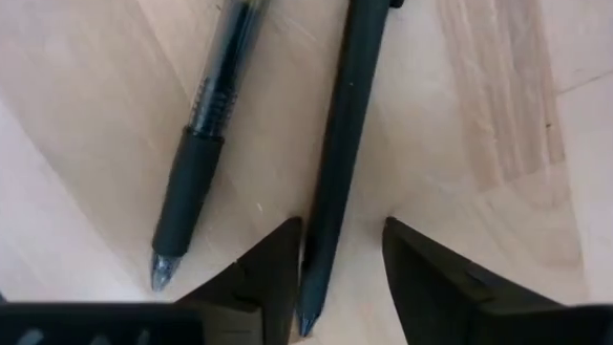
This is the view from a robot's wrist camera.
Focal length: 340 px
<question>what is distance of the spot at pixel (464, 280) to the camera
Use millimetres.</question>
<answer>The depth of the spot at pixel (464, 280) is 66 millimetres.</answer>
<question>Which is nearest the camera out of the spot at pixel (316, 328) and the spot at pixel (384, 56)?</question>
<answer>When the spot at pixel (316, 328) and the spot at pixel (384, 56) are compared by distance to the camera, the closer is the spot at pixel (384, 56).</answer>
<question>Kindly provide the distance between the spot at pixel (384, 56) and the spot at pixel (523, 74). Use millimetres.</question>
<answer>As the crow flies, the spot at pixel (384, 56) to the spot at pixel (523, 74) is 40 millimetres.</answer>
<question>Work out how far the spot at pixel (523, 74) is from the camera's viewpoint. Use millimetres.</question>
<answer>From the lens, the spot at pixel (523, 74) is about 93 millimetres away.</answer>
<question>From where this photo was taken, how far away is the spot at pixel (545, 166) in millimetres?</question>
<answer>From where the picture was taken, the spot at pixel (545, 166) is about 103 millimetres away.</answer>
